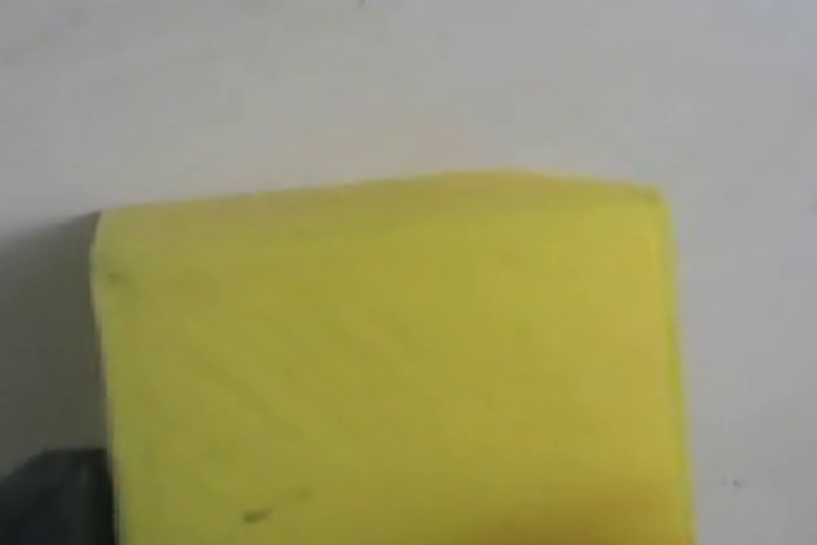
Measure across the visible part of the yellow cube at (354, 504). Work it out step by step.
True size ≈ 6.0 cm
Edges: (123, 530), (683, 468)
Size in pixels = √((683 − 123)² + (530 − 468)²) = 563 px
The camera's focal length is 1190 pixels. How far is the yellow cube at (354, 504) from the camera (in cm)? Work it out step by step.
Depth = focal length × true size / size in pixels = 1190 × 6.0 / 563 = 12.7 cm
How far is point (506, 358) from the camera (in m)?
0.126
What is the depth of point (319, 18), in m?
0.178
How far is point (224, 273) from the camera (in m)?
0.118
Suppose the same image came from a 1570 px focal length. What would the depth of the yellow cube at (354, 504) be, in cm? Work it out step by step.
Depth = focal length × true size / size in pixels = 1570 × 6.0 / 563 = 16.7 cm
